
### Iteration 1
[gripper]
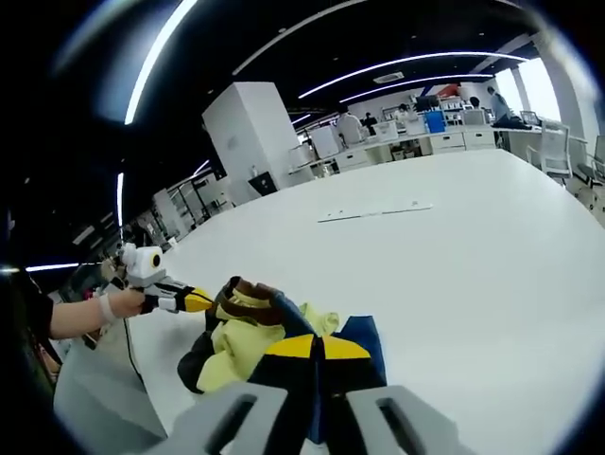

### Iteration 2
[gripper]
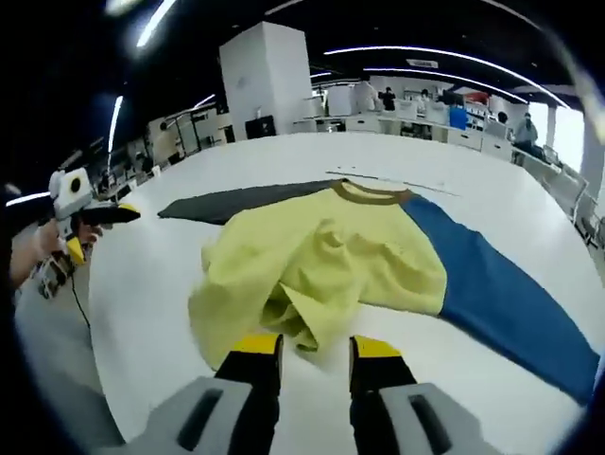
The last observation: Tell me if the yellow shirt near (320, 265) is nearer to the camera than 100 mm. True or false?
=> False
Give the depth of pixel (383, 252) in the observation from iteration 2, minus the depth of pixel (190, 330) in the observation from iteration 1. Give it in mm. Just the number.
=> -139

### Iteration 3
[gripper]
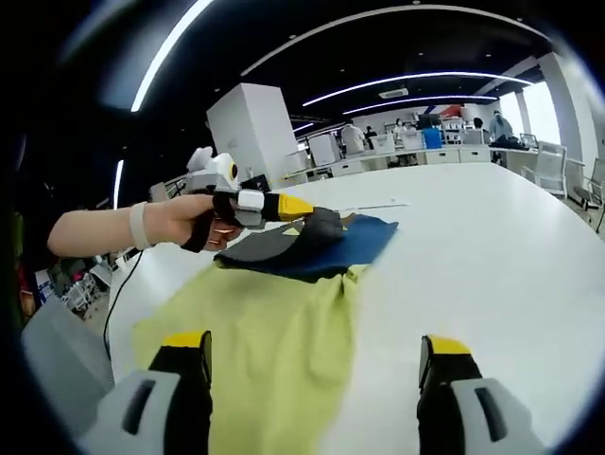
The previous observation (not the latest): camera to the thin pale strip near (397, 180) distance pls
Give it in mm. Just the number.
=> 363
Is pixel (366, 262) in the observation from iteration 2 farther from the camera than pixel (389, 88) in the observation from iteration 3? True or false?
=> False
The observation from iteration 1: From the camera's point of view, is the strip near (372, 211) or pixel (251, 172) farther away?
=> pixel (251, 172)
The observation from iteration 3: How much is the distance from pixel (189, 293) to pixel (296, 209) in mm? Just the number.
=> 247
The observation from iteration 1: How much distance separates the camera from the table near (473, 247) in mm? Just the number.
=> 228
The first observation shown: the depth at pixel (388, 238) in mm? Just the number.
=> 344
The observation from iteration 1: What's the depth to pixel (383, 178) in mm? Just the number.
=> 695
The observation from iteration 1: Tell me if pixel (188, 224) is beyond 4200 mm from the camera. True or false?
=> True
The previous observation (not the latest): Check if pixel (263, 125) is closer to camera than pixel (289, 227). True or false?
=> False
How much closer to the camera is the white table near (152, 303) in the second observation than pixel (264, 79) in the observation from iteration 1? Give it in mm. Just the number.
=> 2731
